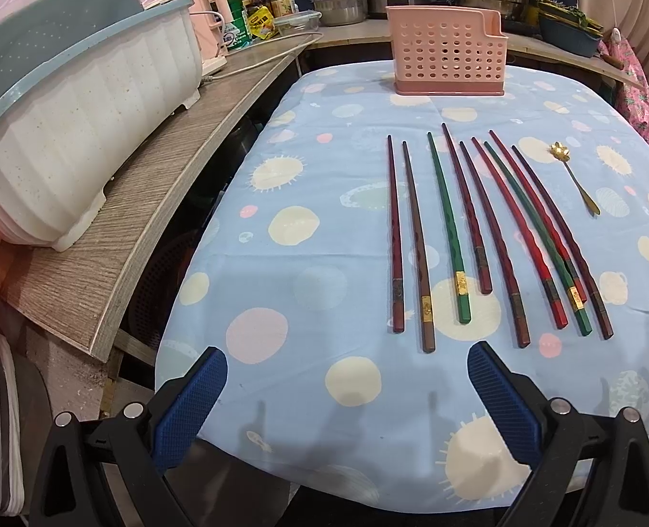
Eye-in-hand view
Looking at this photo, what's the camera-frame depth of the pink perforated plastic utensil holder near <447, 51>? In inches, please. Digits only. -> 12.6
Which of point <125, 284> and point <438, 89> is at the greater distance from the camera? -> point <438, 89>
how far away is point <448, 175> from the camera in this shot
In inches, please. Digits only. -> 10.5
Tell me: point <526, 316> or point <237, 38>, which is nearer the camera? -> point <526, 316>
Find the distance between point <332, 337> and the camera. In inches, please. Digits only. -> 7.8
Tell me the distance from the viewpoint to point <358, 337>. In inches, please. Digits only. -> 7.6
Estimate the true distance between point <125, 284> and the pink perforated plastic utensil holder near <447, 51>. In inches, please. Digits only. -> 18.9
